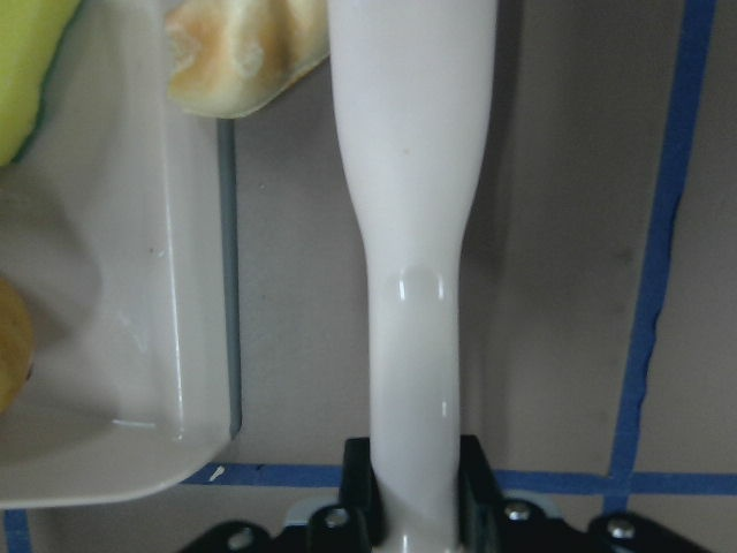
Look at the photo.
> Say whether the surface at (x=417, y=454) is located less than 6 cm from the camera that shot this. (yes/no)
no
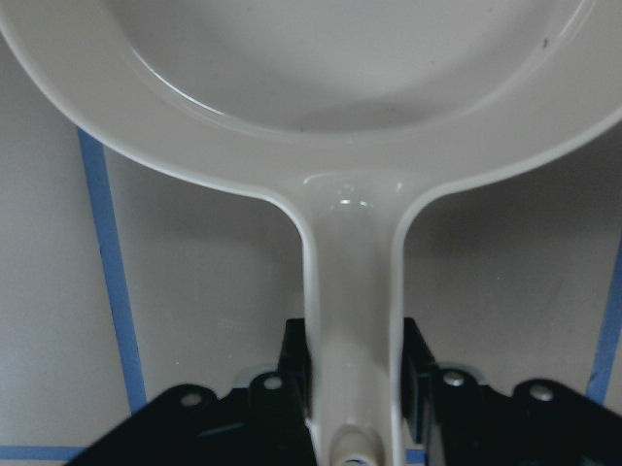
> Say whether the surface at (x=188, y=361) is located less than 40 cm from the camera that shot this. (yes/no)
yes
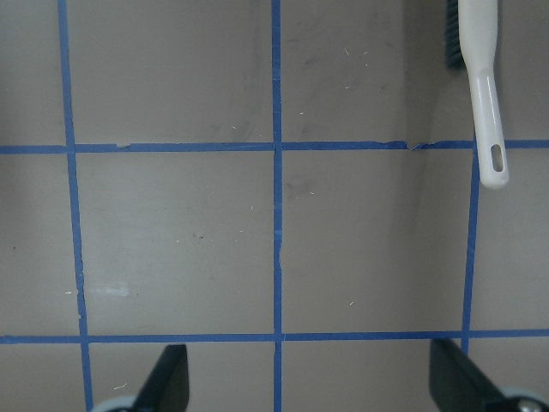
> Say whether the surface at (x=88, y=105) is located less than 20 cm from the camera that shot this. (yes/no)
no
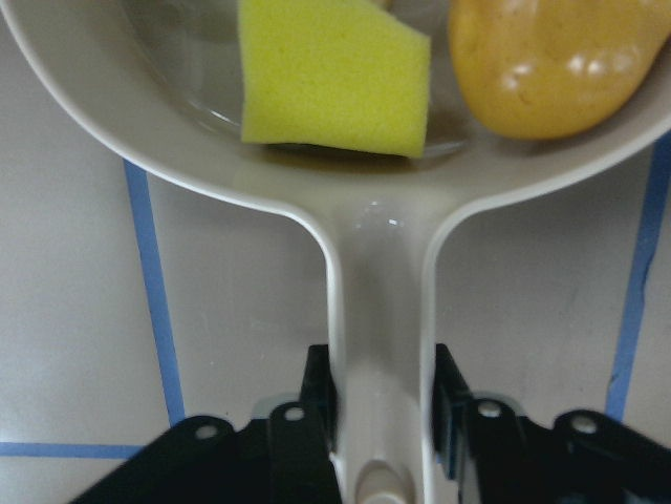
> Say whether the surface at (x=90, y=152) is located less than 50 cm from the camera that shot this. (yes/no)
yes
